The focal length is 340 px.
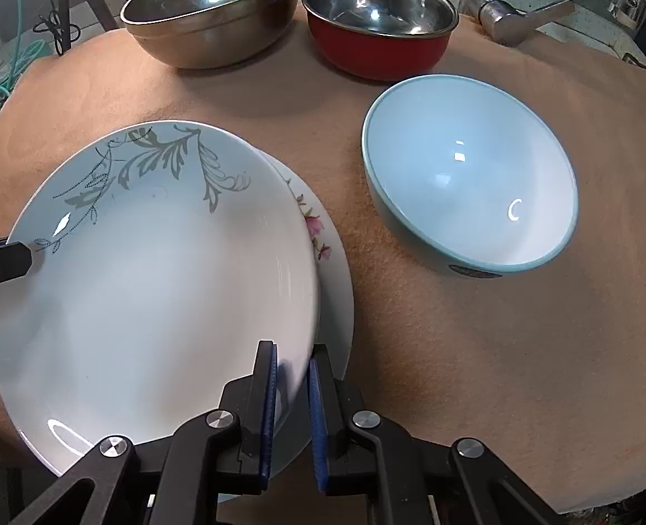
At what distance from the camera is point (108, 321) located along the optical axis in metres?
0.15

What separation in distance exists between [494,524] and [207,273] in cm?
14.9

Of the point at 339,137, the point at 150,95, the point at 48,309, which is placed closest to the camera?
the point at 48,309

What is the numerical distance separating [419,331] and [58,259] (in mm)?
205

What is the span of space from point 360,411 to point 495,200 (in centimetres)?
13.7

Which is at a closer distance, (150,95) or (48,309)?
(48,309)

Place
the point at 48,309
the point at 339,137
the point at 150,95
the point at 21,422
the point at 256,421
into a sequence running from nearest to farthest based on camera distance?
the point at 256,421
the point at 21,422
the point at 48,309
the point at 339,137
the point at 150,95

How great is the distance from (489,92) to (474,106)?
1.3 cm

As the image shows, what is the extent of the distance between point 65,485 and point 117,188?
0.524 feet

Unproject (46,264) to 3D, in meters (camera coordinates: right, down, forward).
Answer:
(-0.157, 0.000, 0.150)

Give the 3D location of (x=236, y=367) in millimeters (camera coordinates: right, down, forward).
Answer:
(-36, 45, 139)

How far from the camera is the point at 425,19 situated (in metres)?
0.21

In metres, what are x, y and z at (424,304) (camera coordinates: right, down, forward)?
(0.054, 0.022, 0.174)

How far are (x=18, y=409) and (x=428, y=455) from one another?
0.18m

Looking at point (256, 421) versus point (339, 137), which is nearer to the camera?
point (256, 421)

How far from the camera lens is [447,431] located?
0.15 metres

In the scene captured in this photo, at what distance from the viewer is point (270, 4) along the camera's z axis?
18.1cm

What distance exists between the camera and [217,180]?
156 mm

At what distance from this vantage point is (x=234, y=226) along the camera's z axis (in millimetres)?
155

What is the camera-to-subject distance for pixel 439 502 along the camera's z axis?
0.07m

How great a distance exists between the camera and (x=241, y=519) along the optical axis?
0.450 feet

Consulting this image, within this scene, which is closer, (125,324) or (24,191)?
(125,324)

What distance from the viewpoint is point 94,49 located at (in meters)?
0.28
